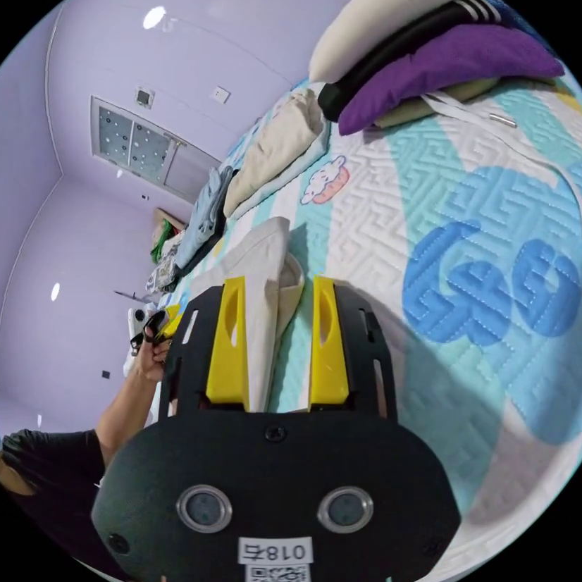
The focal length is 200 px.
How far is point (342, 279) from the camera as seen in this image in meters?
0.175

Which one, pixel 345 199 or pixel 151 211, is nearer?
pixel 345 199

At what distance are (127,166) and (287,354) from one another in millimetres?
2555

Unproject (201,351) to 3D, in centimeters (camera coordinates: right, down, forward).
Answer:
(-3.6, 2.4, 7.3)

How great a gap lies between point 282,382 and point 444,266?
16.6cm

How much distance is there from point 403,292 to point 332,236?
0.097 meters

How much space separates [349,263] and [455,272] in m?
0.090

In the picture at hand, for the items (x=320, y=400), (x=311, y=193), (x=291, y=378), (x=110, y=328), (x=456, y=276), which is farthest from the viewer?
(x=110, y=328)

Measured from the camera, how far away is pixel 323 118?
10.78 inches

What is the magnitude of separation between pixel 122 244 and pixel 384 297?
3.095m

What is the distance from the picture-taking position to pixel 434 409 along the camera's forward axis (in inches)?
3.53

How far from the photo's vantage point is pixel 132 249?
2.163m

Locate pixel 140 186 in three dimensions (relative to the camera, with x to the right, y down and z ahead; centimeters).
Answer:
(-174.3, -120.6, 171.9)

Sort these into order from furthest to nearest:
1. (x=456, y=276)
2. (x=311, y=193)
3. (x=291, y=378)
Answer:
(x=311, y=193), (x=291, y=378), (x=456, y=276)

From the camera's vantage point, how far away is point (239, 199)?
0.410m

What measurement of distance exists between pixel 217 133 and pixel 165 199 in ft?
4.046

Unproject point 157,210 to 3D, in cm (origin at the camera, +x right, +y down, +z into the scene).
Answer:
(-171.0, -102.6, 208.5)

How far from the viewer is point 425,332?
0.111 metres

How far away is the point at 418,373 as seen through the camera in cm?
10.5

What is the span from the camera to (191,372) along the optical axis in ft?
0.214

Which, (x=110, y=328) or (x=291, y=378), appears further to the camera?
(x=110, y=328)

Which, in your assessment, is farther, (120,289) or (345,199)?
(120,289)

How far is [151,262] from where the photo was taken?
91.62 inches
